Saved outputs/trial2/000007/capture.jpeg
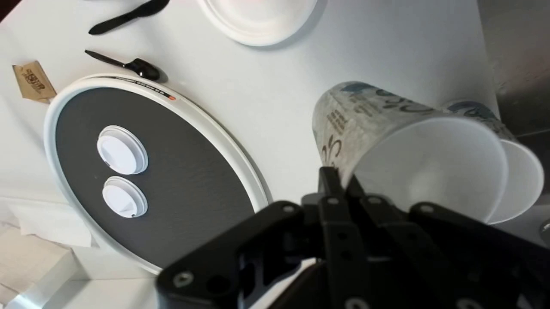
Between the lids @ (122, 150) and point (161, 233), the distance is 208 millimetres.
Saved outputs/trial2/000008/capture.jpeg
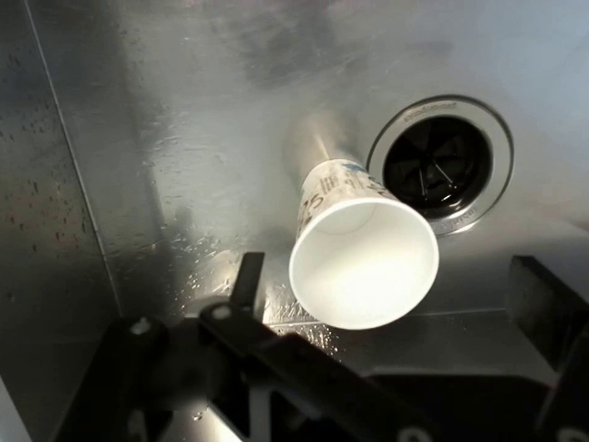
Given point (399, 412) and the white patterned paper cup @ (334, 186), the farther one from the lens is the white patterned paper cup @ (334, 186).
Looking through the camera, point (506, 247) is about 387 millimetres away.
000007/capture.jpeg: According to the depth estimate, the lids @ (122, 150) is 526 millimetres from the camera.
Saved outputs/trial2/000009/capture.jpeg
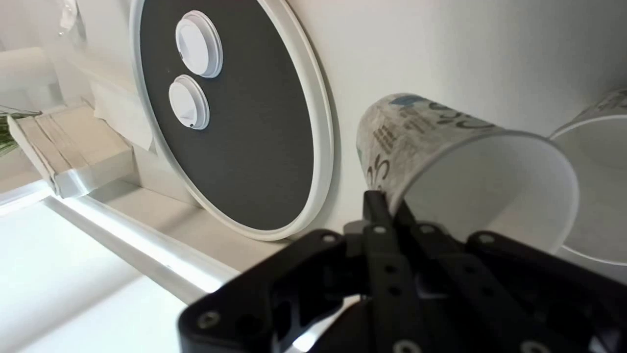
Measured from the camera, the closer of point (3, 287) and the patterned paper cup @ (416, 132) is the patterned paper cup @ (416, 132).
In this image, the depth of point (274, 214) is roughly 601 millimetres.
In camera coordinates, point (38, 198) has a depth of 1336 millimetres.
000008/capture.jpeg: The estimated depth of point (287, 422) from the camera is 98 millimetres.
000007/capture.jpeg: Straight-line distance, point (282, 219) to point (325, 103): 126 millimetres.
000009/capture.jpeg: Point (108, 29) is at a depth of 757 millimetres.
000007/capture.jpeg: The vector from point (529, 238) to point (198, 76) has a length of 474 millimetres.
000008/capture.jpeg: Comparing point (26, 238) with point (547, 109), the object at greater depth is point (547, 109).
